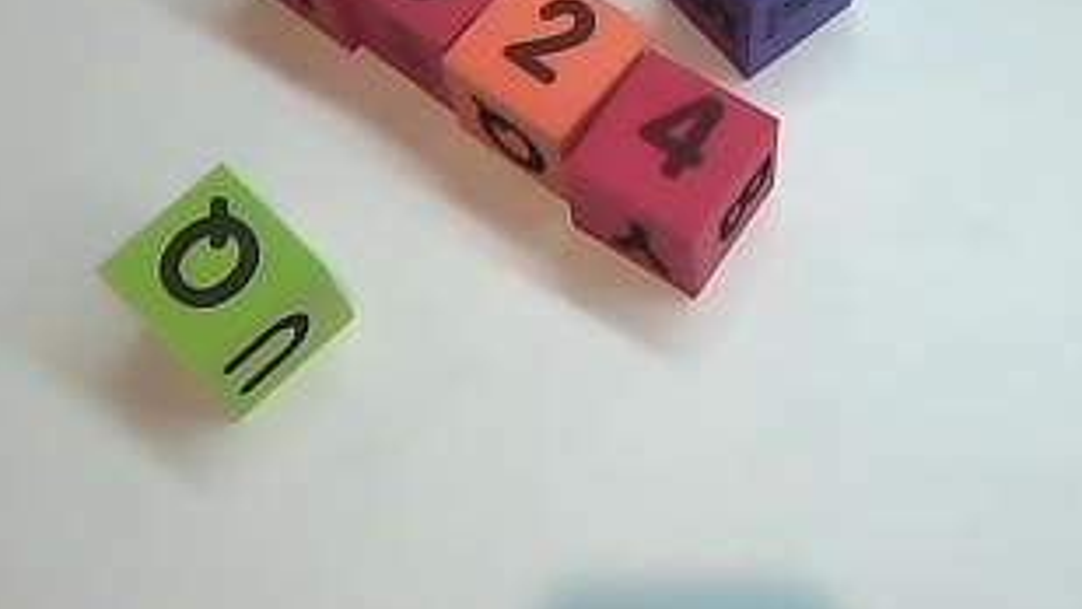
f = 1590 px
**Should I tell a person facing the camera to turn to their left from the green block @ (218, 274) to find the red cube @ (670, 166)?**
yes

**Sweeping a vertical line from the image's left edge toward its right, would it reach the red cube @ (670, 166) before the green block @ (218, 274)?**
no

